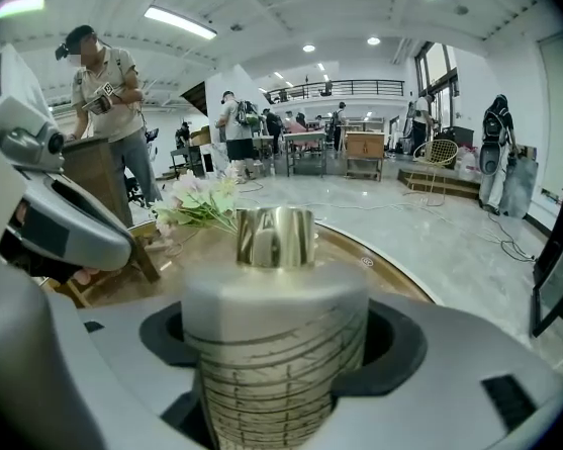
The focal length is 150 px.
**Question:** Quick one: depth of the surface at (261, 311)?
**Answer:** 0.064 meters

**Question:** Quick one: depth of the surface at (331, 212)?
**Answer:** 1.291 meters

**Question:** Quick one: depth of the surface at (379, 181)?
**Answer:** 2.100 meters

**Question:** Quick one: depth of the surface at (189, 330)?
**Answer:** 0.072 meters

